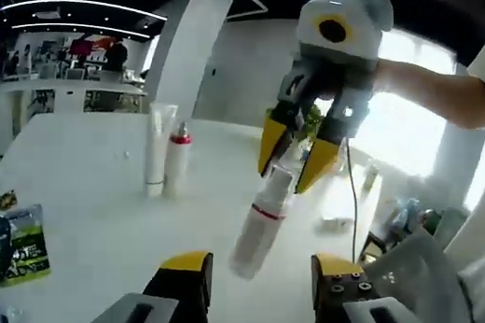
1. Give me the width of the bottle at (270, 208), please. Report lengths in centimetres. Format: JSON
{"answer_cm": 2.9}
